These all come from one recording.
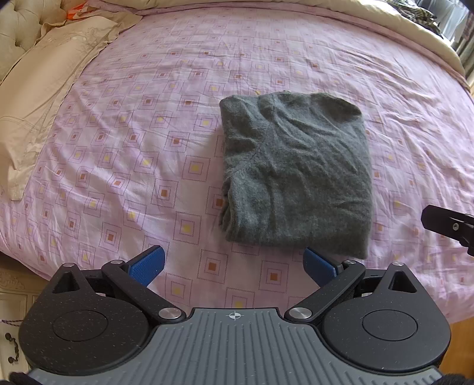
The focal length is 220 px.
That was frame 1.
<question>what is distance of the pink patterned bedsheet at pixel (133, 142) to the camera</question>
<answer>Approx. 339 millimetres.</answer>
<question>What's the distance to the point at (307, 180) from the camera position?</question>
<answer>Approx. 260 millimetres.</answer>
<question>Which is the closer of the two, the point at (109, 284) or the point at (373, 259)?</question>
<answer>The point at (109, 284).</answer>
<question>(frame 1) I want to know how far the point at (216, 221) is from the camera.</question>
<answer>Approx. 288 millimetres.</answer>
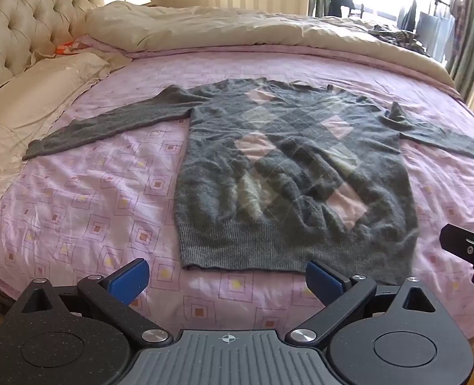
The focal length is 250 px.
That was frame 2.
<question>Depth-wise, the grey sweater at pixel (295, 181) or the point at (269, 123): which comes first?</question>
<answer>The grey sweater at pixel (295, 181).</answer>
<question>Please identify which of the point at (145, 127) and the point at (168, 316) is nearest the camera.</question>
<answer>The point at (168, 316).</answer>
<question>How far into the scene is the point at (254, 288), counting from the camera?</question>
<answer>Approx. 261 millimetres.</answer>
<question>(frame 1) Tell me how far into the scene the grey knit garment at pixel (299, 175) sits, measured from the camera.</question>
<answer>Approx. 263 millimetres.</answer>
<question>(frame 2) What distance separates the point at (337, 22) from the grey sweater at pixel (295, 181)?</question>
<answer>Approx. 1418 millimetres.</answer>
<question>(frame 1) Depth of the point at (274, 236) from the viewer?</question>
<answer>Approx. 244 millimetres.</answer>
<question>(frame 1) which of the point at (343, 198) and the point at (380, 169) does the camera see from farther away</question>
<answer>The point at (380, 169).</answer>
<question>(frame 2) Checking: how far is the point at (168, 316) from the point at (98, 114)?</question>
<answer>Approx. 484 millimetres.</answer>
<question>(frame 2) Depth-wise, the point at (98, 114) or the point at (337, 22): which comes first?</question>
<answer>The point at (98, 114).</answer>
